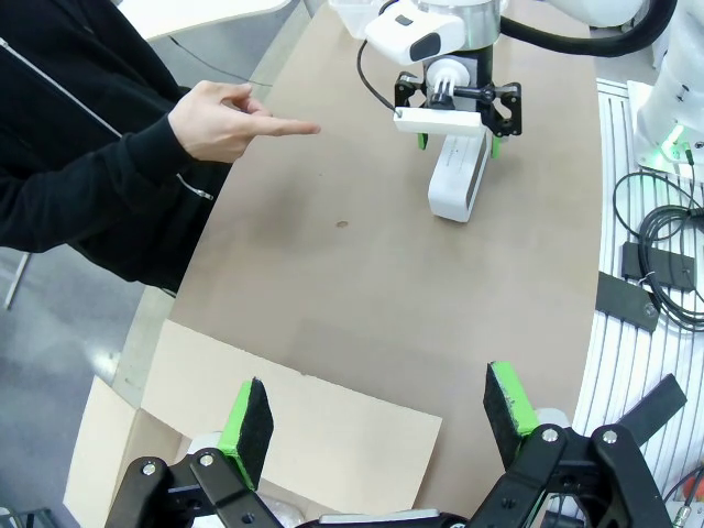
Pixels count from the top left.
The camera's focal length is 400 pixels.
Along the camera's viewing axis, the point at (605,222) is 23 inches out.
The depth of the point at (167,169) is 16 inches.
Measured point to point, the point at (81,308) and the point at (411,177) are 82 inches apart.
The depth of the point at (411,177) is 22 inches.
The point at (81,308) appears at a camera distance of 73 inches.
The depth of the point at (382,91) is 25 inches.
